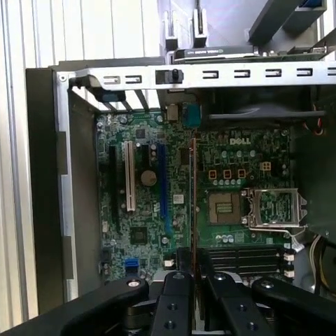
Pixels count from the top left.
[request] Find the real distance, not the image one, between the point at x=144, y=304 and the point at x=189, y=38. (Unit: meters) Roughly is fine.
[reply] 0.33 m.
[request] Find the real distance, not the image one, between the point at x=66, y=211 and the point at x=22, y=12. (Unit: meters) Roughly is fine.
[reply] 0.31 m.
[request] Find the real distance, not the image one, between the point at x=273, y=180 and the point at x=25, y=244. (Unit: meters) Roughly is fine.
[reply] 0.34 m.
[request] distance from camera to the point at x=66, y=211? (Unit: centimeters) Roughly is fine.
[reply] 20 cm.
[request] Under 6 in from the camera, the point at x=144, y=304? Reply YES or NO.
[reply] YES.
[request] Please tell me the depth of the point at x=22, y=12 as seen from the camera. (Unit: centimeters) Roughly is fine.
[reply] 36 cm.
